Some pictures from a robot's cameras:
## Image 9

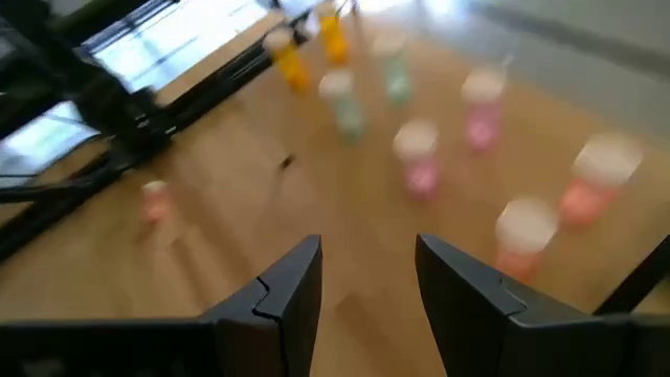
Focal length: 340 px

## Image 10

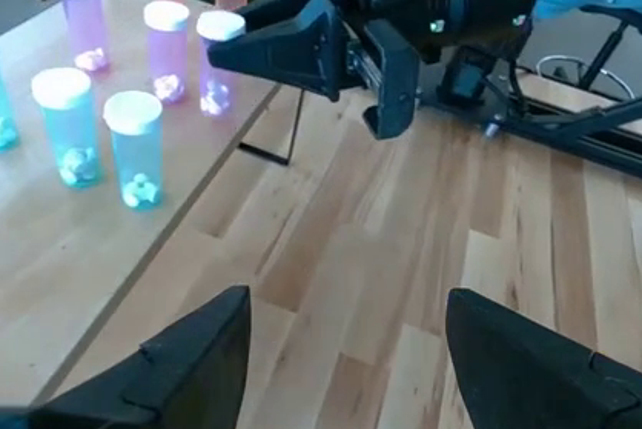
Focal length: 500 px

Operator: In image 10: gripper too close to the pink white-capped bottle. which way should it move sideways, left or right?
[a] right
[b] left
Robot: [a] right
